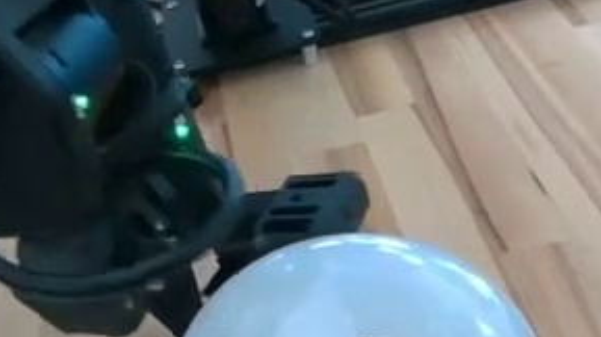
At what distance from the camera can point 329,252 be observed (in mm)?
188

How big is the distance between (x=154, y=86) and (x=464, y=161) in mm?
253

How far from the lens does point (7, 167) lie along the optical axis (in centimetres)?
20.0

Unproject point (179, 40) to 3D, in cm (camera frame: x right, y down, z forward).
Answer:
(-10.4, -10.7, 58.4)

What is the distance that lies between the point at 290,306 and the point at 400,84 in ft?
1.24

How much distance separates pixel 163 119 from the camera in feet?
0.88

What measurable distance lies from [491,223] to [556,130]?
0.10 m

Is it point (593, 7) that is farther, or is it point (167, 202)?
point (593, 7)

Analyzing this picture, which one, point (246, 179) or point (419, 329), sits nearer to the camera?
point (419, 329)

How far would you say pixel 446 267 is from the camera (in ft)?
0.60

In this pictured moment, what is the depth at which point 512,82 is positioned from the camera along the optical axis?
515 mm

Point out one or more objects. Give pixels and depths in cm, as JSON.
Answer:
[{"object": "dome", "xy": [364, 323], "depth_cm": 16.9}]

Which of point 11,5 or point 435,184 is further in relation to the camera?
point 435,184

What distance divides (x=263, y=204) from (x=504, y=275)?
168mm

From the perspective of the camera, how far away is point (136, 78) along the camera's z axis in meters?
0.26

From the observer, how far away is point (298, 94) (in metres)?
0.54

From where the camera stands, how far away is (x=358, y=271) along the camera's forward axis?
182 millimetres

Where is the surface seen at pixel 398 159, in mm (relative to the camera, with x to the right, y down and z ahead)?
(65, -5, 470)
